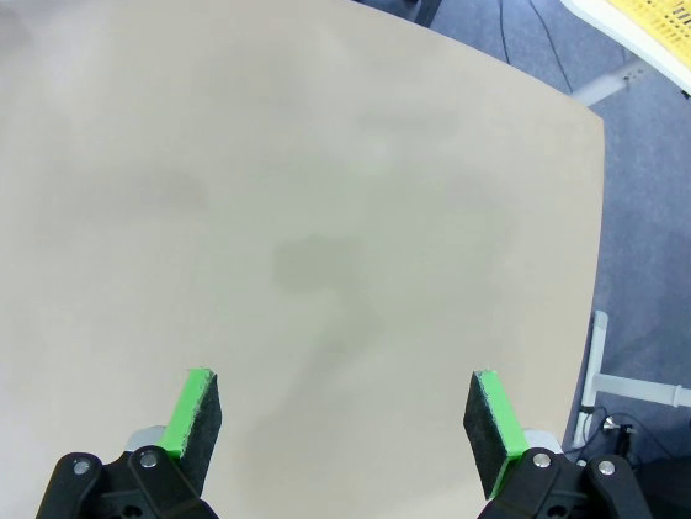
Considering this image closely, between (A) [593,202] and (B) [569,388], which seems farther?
(A) [593,202]

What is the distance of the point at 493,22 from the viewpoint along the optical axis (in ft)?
4.728

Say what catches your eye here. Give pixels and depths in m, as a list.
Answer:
- yellow basket [668,0]: 0.389 m

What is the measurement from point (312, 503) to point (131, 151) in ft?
1.011

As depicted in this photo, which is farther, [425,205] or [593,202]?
[593,202]

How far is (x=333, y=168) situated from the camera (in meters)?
0.344

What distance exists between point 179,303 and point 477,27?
1536 mm

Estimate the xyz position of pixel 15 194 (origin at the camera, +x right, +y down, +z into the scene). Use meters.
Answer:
(-0.262, -0.053, 0.282)

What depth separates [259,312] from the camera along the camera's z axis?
320 millimetres

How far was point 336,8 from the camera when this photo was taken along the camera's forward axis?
0.359m

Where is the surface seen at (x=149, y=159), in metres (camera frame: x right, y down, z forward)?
(-0.149, -0.076, 0.311)

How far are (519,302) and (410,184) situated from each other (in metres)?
0.142

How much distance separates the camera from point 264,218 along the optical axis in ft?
1.076

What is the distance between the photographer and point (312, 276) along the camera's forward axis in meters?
0.332

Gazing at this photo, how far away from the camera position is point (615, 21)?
45.6 centimetres

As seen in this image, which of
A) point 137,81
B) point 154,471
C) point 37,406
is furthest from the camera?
point 137,81

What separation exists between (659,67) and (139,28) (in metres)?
0.652

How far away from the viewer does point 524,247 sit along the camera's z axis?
14.94 inches
